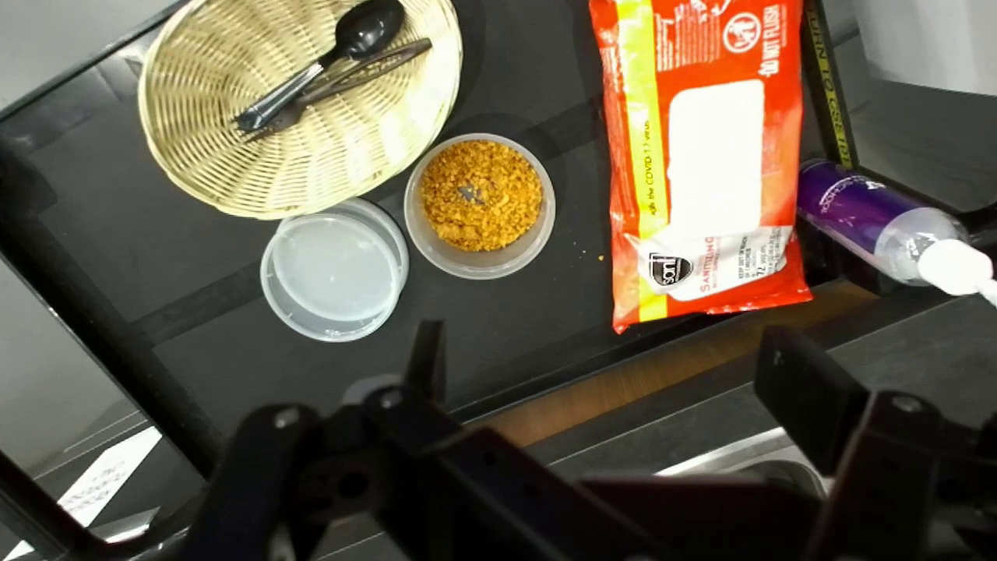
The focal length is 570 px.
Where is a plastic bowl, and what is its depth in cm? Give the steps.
Location: (479, 266)
Edges: (404, 206), (554, 206)
Apparent size = 554 - 404 = 150 px
Real size ≈ 11.8 cm
Distance = focal length × real size / apparent size = 570 × 11.8 / 150 = 44.8 cm
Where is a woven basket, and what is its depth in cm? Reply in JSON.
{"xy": [234, 44], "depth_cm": 41.8}
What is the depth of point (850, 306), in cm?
49.5
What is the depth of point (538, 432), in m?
0.544
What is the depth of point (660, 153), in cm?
41.2
